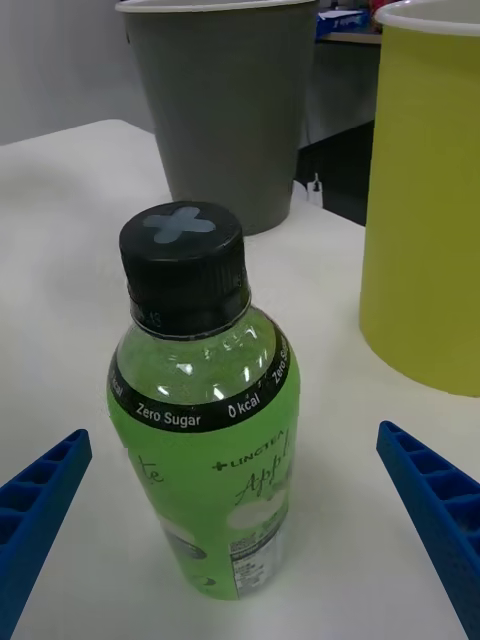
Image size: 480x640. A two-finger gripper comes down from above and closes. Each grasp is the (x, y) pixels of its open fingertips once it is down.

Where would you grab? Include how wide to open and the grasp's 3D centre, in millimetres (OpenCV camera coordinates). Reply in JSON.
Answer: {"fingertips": [[47, 363], [338, 323]], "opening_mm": 79, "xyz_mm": [-11, 5, 106]}

